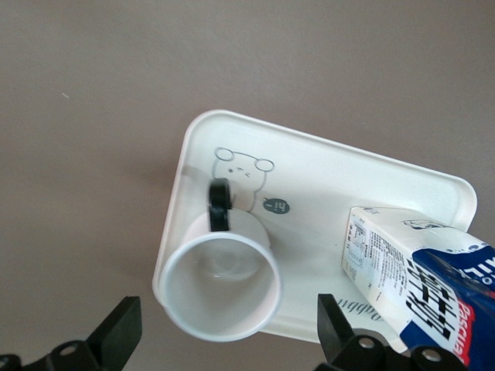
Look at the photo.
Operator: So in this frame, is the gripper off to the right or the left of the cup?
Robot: right
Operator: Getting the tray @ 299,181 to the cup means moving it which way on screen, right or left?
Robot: left
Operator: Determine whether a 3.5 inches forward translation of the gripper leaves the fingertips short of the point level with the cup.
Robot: yes
